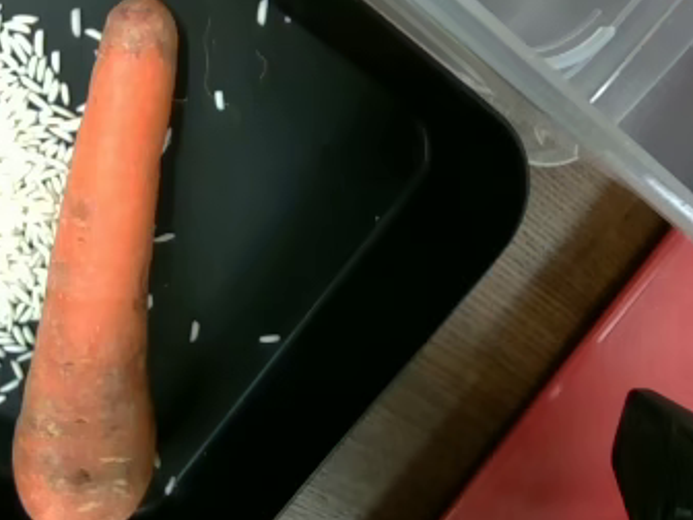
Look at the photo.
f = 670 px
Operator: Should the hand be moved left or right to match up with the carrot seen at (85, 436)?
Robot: left
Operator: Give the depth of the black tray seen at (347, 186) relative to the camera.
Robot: approx. 198 mm
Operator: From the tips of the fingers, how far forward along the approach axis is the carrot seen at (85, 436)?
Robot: approx. 54 mm
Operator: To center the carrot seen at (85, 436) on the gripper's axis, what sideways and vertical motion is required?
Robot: 53 mm left, 60 mm down
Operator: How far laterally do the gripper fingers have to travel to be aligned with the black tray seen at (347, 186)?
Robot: 15 mm right
